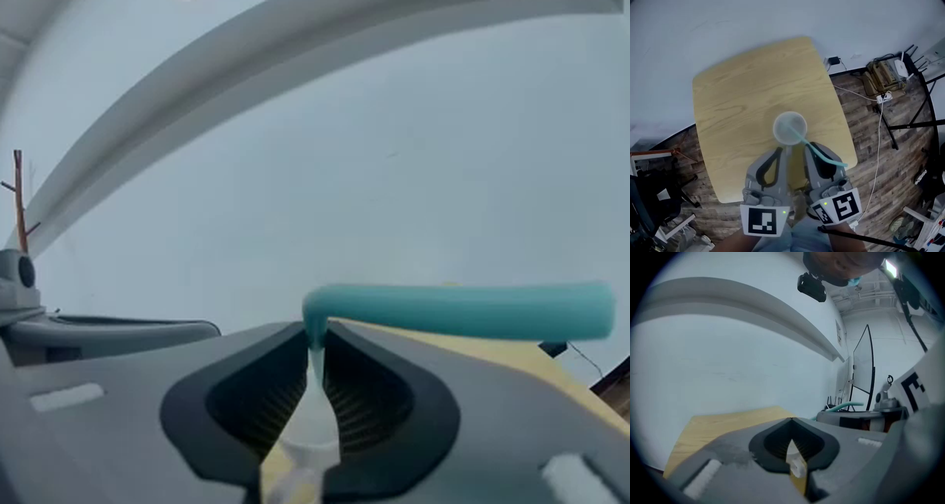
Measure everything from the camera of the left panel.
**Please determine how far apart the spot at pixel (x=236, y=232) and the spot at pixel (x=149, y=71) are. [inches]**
about 19.2 in

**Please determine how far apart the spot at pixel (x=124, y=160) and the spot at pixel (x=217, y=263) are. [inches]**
about 20.9 in

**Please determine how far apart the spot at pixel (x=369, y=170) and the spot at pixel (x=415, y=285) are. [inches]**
about 10.9 in

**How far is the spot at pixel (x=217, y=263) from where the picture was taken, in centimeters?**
about 60.7 cm

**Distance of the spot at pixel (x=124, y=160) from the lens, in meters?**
about 0.642 m

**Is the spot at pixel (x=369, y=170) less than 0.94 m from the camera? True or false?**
true

